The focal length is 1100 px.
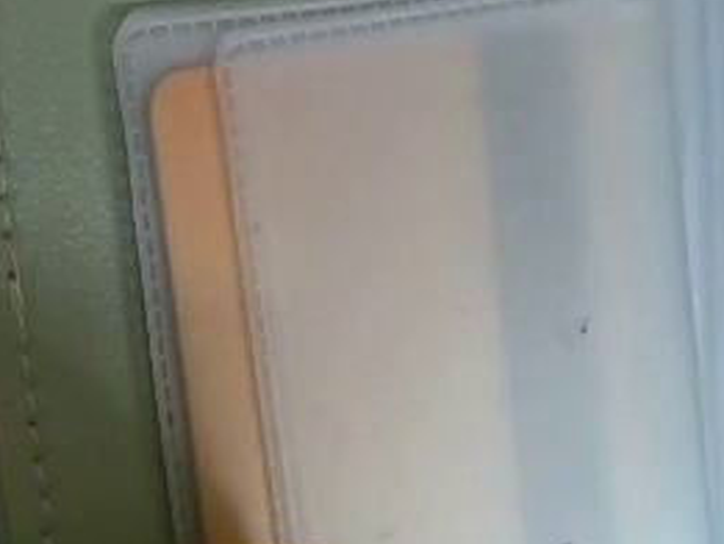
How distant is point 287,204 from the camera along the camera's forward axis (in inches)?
3.78

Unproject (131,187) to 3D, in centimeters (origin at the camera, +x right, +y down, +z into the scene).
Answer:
(-1.9, -0.7, 8.9)

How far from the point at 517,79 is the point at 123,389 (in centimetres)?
5.0

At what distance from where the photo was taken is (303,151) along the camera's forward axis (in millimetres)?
96

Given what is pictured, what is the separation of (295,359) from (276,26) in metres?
0.03

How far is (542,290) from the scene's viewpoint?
4.54 inches

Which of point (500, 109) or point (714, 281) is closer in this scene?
point (500, 109)

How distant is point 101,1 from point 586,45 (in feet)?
0.17

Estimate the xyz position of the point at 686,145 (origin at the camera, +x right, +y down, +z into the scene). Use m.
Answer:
(0.036, -0.014, 0.127)

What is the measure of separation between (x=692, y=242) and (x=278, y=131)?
57 mm

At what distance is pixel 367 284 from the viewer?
0.10 metres

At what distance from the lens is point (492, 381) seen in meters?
0.11

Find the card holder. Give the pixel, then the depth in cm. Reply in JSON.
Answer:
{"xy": [54, 312], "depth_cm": 8.6}

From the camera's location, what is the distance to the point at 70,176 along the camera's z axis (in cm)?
8.6

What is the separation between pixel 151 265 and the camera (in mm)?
90

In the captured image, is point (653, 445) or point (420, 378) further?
point (653, 445)

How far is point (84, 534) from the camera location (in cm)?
8.9

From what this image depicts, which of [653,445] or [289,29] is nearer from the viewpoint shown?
[289,29]
